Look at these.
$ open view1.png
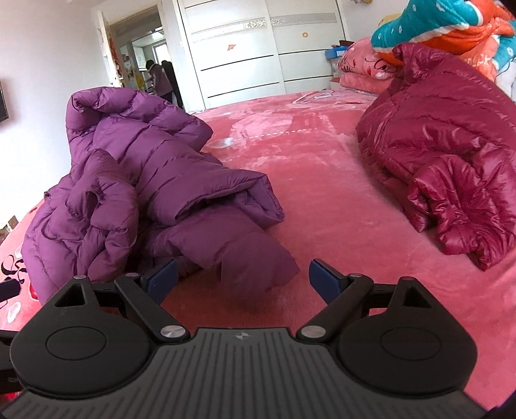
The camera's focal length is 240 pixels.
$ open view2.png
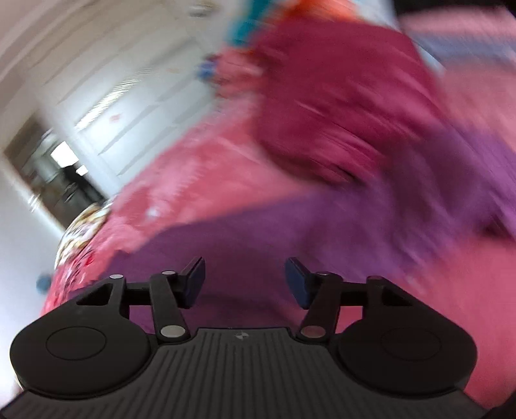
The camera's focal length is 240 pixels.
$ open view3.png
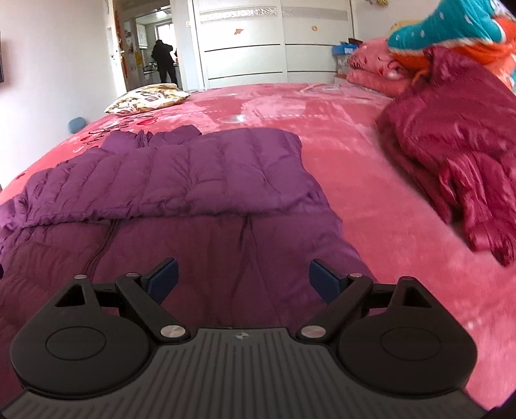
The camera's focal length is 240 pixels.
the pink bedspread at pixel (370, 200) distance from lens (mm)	282
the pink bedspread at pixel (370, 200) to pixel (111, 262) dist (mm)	300
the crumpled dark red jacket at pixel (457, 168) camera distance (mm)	211
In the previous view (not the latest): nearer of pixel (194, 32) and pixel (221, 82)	pixel (221, 82)
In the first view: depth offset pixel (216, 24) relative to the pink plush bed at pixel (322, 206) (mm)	1198
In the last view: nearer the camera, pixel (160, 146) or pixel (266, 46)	pixel (160, 146)
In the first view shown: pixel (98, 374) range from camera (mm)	36
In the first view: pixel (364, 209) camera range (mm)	296
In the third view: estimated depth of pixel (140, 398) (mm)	33
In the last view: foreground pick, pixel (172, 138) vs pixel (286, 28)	pixel (172, 138)
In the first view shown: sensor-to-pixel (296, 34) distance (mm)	1587
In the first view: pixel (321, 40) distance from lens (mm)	1611
